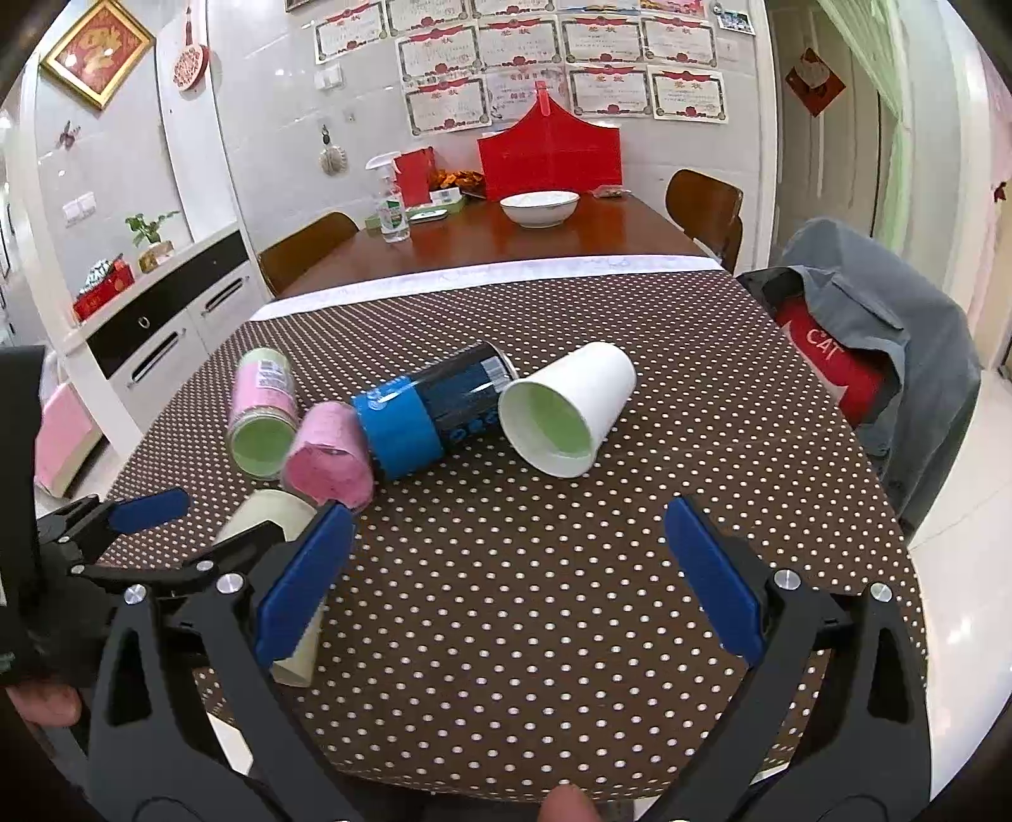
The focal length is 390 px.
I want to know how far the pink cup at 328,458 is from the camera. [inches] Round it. about 9 inches
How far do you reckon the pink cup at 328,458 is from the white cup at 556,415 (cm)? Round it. about 16 centimeters
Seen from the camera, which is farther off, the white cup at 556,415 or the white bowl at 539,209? the white bowl
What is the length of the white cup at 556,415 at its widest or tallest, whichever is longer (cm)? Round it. about 10 centimeters
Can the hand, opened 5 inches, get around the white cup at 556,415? yep
